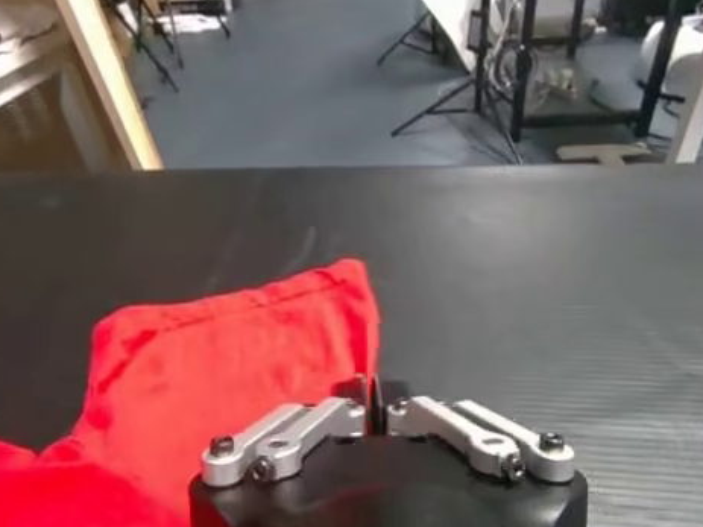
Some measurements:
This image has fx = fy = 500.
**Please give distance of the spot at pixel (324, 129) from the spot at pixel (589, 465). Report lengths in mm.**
2345 mm.

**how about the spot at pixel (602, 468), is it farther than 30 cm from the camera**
No.

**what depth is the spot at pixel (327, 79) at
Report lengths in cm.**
294.2 cm.

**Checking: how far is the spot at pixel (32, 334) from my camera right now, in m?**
0.275 m.

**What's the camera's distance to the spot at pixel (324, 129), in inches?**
94.9 in.

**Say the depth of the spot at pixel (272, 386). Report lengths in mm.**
252 mm.

